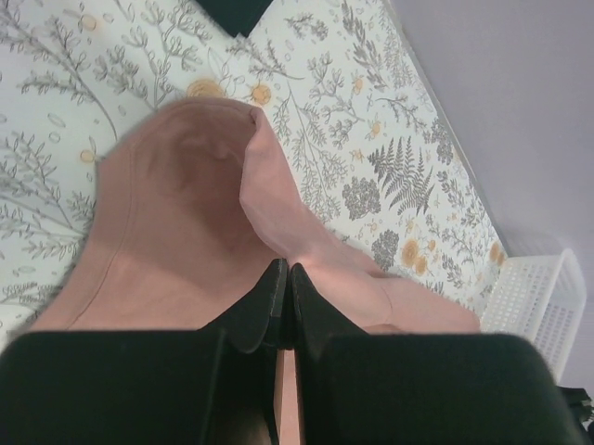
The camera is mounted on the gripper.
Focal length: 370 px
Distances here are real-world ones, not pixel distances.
Measured point to point, the spot at pixel 548,284 and the spot at pixel 128,72 are 719 mm apart.
Measured point to point, the spot at pixel 547,264 and the spot at pixel 142,192 are 706 mm apart.
Measured point to point, the spot at pixel 279,39 and the spot at pixel 152,23 are 117 mm apart.
From the viewpoint of this photo, the spot at pixel 128,72 is 263 mm away.
From the lens, the spot at pixel 547,264 is about 660 mm away.
The spot at pixel 142,192 has a depth from the camera of 278 mm.
